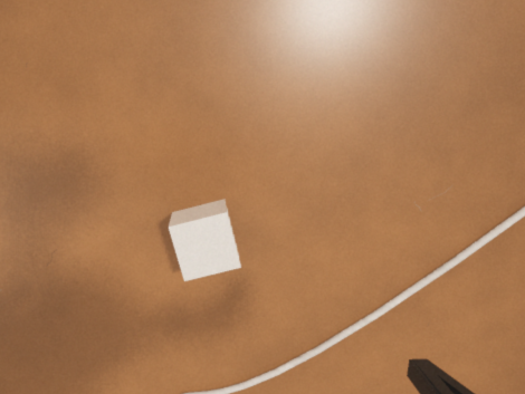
[request] What lateral and vertical jog brings the TCP onto the line toward pixel (32, 9) (inches)? No need to be exact. Reply in plain English.
[reply] Needs 3 in left and 4 in up to point at pixel (32, 9).
[request] Say whether the cube located at (203, 240) is less than 3 in from the pincer tips.
[reply] no
[request] How far is pixel (387, 11) beyond where the jaws currently end, along the gripper axis (inches)? No need to be exact. Tell me briefly.
[reply] 5 in more.
[request] How far ahead of the fingertips is pixel (32, 9), measured along the gripper's pointing direction (inches)? No need to be exact. Answer in a sentence.
[reply] It's 6 in.
[request] Point the gripper at pixel (387, 11): going by the camera picture, up or down? Tell me briefly.
[reply] Up, toward pixel (387, 11).
[request] To center the gripper on pixel (387, 11), go left or right? Tell me briefly.
[reply] right
